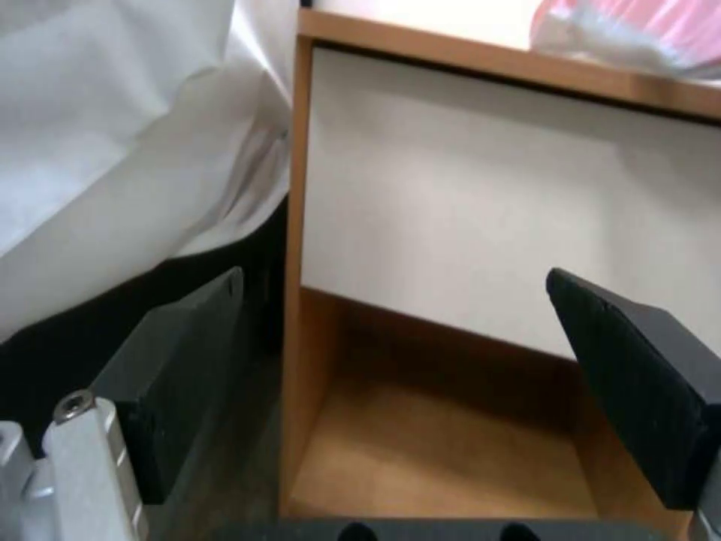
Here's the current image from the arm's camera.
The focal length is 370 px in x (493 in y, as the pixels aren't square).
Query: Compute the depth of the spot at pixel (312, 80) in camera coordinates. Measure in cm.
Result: About 26.3 centimetres.
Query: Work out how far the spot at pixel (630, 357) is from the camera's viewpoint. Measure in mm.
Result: Roughly 87 millimetres.
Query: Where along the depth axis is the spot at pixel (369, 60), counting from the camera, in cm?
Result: The spot at pixel (369, 60) sits about 25.1 centimetres away.
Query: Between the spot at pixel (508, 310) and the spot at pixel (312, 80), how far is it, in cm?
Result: Just about 19.9 centimetres.
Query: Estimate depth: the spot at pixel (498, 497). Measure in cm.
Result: About 45.9 centimetres from the camera.
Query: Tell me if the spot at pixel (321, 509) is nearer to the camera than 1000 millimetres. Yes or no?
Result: yes
